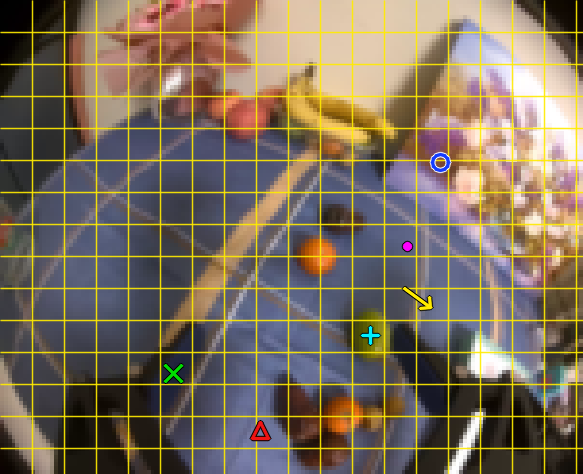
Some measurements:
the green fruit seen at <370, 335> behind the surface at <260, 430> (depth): 4.0 centimeters
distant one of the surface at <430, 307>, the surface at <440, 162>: the surface at <440, 162>
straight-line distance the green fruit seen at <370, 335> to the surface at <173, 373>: 16.8 centimeters
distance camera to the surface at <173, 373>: 6.9 centimeters
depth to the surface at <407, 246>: 29.7 centimeters
